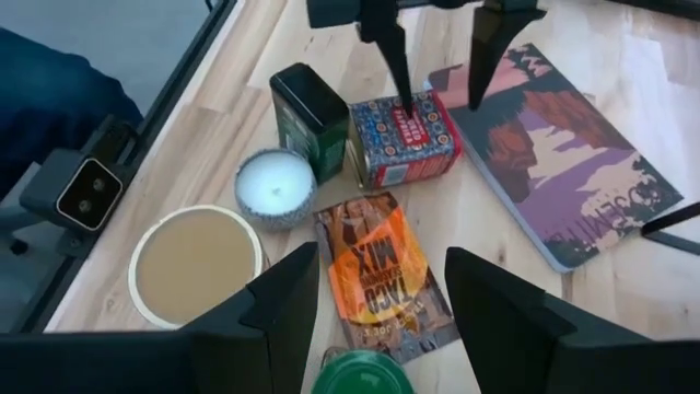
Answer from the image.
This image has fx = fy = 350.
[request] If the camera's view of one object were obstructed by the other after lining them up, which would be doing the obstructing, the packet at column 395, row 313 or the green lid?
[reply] the green lid
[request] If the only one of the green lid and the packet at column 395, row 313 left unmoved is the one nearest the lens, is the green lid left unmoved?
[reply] yes
